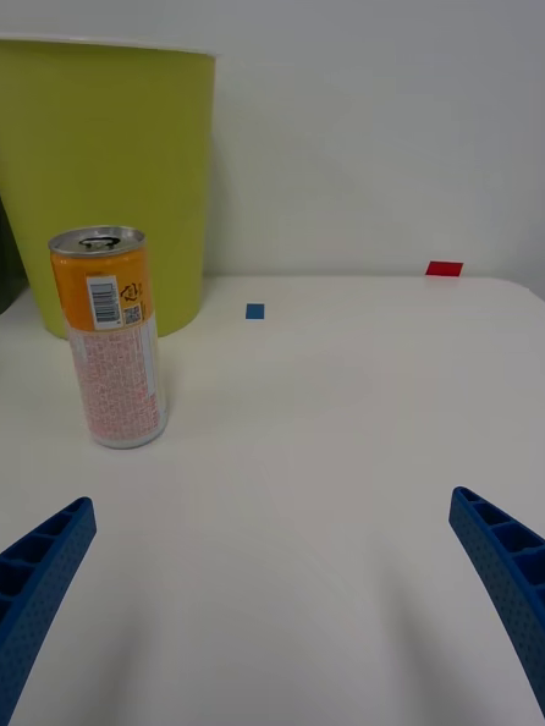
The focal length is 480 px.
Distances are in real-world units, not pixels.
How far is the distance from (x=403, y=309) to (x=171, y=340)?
0.809ft

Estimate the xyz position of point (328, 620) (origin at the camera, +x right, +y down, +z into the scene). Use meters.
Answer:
(0.025, 0.118, 0.217)

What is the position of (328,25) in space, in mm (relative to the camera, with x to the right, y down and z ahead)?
(54, -328, 464)

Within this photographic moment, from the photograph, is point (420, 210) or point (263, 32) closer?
point (263, 32)

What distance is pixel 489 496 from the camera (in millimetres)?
285

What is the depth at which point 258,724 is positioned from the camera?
181 mm

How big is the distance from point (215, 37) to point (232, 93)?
0.050 m

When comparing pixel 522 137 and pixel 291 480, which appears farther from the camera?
pixel 522 137

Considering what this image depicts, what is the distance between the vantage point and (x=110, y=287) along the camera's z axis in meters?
0.255

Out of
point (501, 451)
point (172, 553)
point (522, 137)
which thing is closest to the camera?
point (172, 553)

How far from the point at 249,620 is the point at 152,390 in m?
0.148

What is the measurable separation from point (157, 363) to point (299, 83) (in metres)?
0.357

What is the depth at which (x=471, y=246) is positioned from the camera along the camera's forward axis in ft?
1.949

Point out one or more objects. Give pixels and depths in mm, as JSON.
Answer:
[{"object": "orange can", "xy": [108, 335], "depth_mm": 268}]

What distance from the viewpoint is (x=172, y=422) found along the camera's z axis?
340 millimetres

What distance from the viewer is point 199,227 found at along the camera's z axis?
1.480 ft

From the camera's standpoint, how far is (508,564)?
10.7 centimetres

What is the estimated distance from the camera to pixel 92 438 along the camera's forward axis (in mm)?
324
